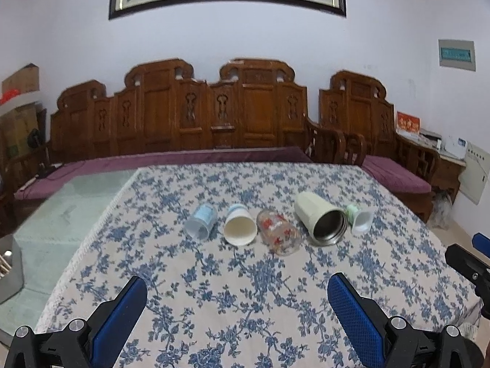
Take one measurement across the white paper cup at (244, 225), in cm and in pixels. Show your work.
True size ~ 6.8 cm
Opposite edges: (225, 221), (257, 229)
Size in pixels = sqrt((257 - 225)**2 + (229 - 221)**2) = 33 px
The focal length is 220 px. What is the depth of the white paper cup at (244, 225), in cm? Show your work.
Distance from the camera = focal length * true size / size in pixels = 220 * 6.8 / 33 = 45.3 cm
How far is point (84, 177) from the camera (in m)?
0.829
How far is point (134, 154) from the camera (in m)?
1.462
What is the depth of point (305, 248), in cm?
46.5
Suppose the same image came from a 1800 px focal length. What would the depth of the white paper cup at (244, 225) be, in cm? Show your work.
Distance from the camera = focal length * true size / size in pixels = 1800 * 6.8 / 33 = 370.9 cm
